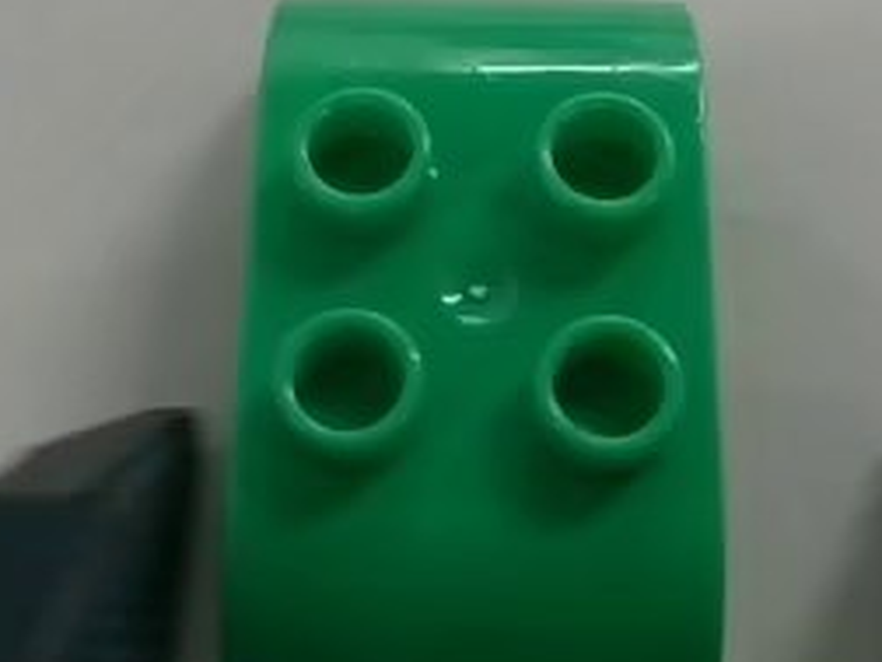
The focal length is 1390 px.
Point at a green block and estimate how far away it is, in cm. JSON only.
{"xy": [477, 450], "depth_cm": 8.3}
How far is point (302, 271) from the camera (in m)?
0.086
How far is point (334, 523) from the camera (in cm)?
8.1
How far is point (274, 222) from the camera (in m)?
0.088
